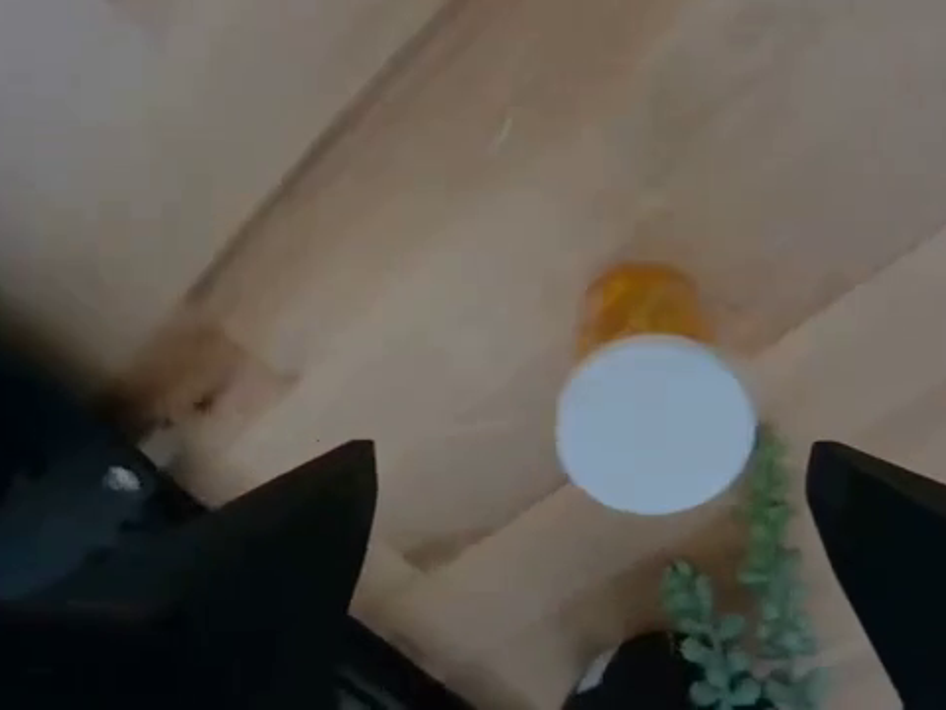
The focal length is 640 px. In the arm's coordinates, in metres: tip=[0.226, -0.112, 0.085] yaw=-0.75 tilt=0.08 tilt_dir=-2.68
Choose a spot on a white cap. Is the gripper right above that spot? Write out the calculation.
White cap: pixel (655, 411)
Spot straight below the gripper: (594, 375)
Gap right in the image ≈ 0.014 m
Gap up in the image ≈ -0.009 m
Image right, in the arm's axes = (cos(yaw), sin(yaw)) = (cos(-0.75), sin(-0.75)) = (0.732, -0.682)
Image up, in the arm's axes = (-sin(yaw), cos(yaw)) = (0.682, 0.732)
Move = gap right × image right + gap up × image up = 0.014 × (0.732, -0.682) + (-0.009) × (0.682, 0.732) = (0.004, -0.016) m
Target = tip + move = (0.226, -0.112) + (0.004, -0.016) = (0.230, -0.128) m
Distance to move = √(0.004² + (-0.016)²) = 0.016 m
Lined up (within 0.02 m)? 0.016 < 0.02, so yes
